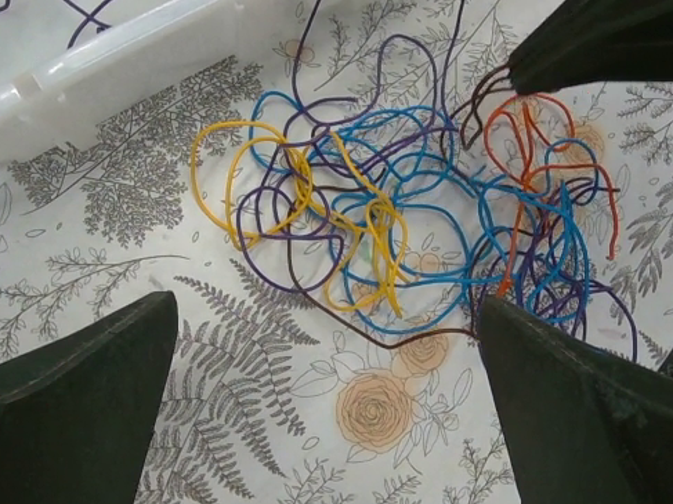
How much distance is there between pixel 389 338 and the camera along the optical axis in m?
0.282

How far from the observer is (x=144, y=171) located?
267 millimetres

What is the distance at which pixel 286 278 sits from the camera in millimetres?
275

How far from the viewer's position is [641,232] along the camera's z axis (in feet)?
1.019

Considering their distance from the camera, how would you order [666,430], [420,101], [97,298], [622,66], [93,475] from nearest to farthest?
[666,430]
[93,475]
[622,66]
[97,298]
[420,101]

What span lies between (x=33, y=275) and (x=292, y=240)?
0.409 ft

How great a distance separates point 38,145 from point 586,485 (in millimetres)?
244

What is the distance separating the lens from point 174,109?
0.893 feet

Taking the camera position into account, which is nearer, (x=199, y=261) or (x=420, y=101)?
(x=199, y=261)

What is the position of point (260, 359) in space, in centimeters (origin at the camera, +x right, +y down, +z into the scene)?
(-3.8, 5.3, 27.0)

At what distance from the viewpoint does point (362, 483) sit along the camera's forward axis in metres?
0.274

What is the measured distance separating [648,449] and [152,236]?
0.778ft

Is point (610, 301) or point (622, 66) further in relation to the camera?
point (610, 301)

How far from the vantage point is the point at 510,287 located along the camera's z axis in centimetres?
29.3

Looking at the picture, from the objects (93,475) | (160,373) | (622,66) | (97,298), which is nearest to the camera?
(93,475)

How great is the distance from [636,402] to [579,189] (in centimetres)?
25.3

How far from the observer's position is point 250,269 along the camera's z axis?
27.2cm

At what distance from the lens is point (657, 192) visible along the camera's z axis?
31.4 centimetres

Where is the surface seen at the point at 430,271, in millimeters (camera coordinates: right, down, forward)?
(50, 10, 288)

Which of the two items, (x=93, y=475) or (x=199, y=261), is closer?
(x=93, y=475)

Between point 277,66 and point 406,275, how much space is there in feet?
0.423

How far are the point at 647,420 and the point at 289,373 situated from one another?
21.4 centimetres

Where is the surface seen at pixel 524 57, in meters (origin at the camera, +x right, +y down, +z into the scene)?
(0.066, -0.068, 0.188)
